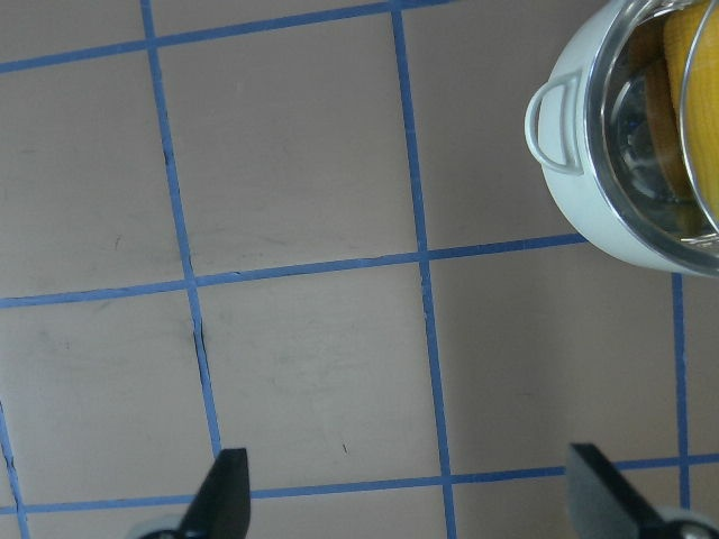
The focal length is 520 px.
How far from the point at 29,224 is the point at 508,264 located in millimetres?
493

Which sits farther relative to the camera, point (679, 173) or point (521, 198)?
point (521, 198)

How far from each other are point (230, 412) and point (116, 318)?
156mm

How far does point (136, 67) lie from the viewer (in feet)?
1.67

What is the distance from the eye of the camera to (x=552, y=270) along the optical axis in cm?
50.8

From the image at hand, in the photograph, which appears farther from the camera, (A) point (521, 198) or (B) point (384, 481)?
(B) point (384, 481)

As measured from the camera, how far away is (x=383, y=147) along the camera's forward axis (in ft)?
1.65

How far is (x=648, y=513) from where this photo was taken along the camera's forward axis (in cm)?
11.1

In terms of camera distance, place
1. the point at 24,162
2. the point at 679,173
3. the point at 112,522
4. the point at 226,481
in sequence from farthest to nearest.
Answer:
the point at 112,522, the point at 24,162, the point at 679,173, the point at 226,481

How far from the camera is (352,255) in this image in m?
0.52

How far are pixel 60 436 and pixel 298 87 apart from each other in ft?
1.50

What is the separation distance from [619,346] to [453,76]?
0.31m

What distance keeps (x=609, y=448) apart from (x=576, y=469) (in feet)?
1.50

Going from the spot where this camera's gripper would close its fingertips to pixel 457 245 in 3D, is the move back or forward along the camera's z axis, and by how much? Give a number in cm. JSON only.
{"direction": "forward", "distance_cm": 35.1}

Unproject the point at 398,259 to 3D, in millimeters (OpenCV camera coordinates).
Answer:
(34, -9, 517)

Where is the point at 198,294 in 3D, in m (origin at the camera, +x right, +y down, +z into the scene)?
(-0.172, 0.027, 0.537)

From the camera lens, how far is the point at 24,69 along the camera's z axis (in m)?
0.52

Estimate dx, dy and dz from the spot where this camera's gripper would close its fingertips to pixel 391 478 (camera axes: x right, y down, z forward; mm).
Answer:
(17, 164, 389)

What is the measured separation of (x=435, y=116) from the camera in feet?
1.63

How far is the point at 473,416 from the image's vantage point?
534 millimetres

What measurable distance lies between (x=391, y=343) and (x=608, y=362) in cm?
21.6

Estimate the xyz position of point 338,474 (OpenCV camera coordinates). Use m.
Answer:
(-0.027, 0.219, 0.553)

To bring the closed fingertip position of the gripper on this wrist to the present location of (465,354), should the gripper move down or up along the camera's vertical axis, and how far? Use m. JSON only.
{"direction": "down", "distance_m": 0.028}

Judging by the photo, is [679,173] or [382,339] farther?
[382,339]

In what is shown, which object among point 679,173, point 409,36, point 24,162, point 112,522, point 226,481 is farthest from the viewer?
point 112,522

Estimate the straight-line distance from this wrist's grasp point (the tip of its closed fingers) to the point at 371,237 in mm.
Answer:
367

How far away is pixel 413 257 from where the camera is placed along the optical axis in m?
0.52
